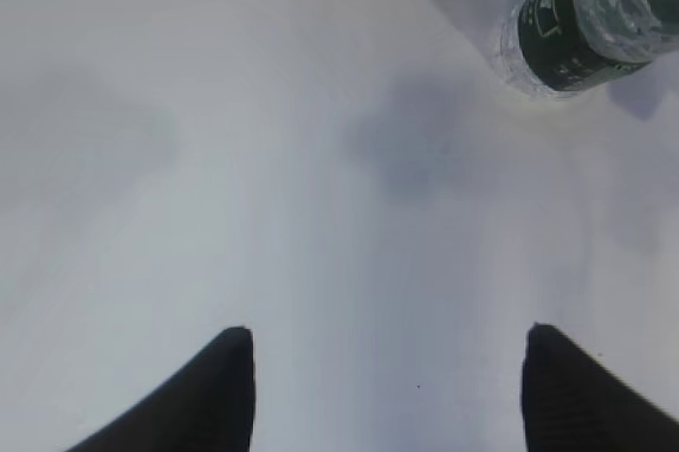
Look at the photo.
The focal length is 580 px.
- What direction, left or right, puts the gripper in line with the bottle?
- right
- How far ahead of the fingertips, along the gripper's axis, is the bottle?
- 5.3 inches
- gripper cam: up or down to line up with the bottle?
- up
